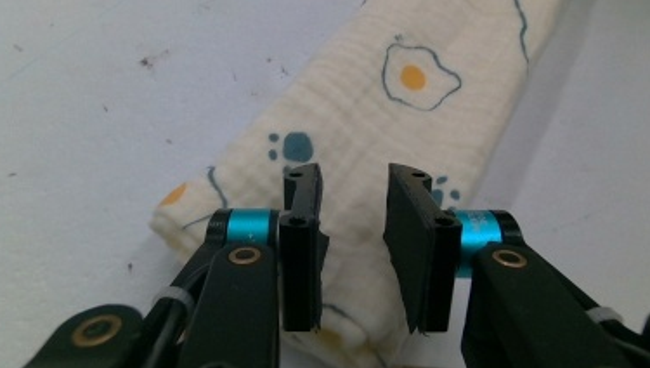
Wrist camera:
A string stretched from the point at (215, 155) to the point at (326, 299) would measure 7.4 cm.
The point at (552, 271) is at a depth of 6.9 cm.
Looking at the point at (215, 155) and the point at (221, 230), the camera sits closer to the point at (221, 230).
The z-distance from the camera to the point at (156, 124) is 14.3 cm.
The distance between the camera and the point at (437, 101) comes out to 13.1 cm.
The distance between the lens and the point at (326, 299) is 8.9 cm.
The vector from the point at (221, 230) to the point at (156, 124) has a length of 8.3 cm.
